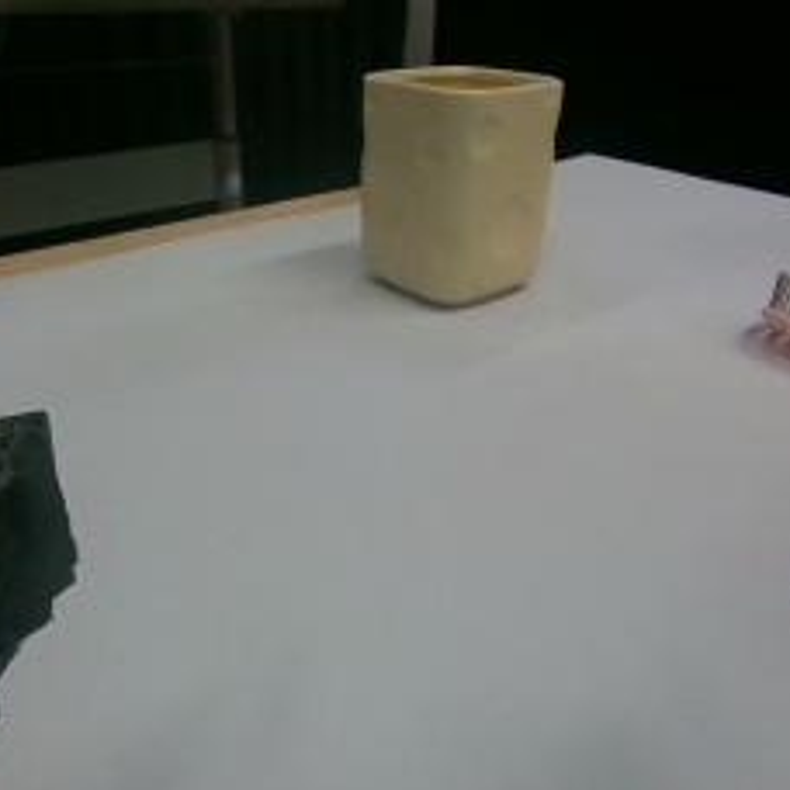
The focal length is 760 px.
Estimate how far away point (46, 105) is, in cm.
171.0
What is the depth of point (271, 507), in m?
0.26
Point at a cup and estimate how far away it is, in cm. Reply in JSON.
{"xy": [459, 119], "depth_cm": 34.8}
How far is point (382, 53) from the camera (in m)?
2.16
